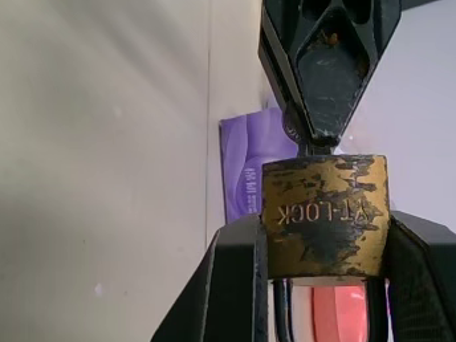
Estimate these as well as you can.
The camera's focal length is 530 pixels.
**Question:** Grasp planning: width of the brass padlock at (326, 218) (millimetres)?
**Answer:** 24 mm

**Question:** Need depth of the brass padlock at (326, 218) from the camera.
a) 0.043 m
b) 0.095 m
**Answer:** b

